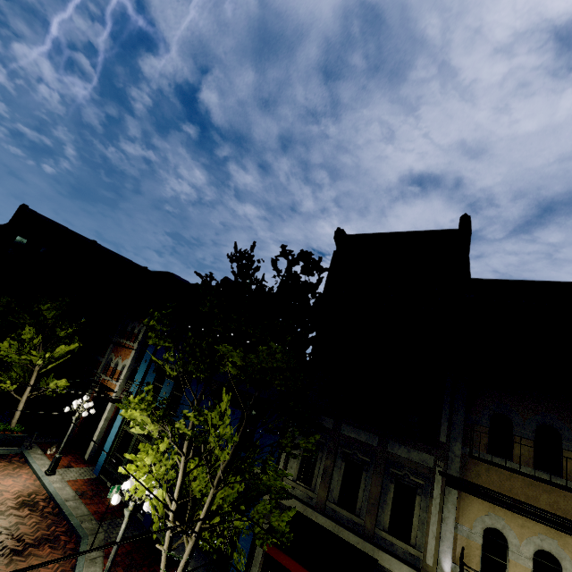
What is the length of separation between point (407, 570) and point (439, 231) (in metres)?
10.4

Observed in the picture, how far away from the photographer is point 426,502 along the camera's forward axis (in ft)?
26.8

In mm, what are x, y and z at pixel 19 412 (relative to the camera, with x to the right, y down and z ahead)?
(-14510, 6878, 15555)

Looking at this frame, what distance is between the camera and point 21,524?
1044cm

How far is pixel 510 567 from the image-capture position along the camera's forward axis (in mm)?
6922

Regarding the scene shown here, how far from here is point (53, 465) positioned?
13.8 meters

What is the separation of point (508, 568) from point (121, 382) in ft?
62.3

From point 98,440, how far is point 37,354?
6.14 m

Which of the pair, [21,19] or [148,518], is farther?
[21,19]

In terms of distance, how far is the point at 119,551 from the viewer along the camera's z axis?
10.4 metres

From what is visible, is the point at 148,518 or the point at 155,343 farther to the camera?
the point at 148,518

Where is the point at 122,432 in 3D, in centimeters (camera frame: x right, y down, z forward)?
(-895, 802, 1569)

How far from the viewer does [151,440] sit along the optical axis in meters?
14.4

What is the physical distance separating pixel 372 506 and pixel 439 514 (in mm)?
1833

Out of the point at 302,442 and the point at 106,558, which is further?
the point at 106,558

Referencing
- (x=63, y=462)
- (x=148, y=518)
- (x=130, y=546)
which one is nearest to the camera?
(x=130, y=546)

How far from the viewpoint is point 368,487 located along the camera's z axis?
902cm

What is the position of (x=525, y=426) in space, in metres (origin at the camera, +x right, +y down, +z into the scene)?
(6.50, 3.83, 7.77)

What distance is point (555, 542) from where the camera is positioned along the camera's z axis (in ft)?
22.0

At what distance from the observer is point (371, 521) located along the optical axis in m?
8.48

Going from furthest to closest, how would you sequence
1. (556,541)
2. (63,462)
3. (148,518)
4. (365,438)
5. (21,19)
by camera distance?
(21,19) → (63,462) → (148,518) → (365,438) → (556,541)

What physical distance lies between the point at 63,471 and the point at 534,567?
19.0m

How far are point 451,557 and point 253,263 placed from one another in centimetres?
985
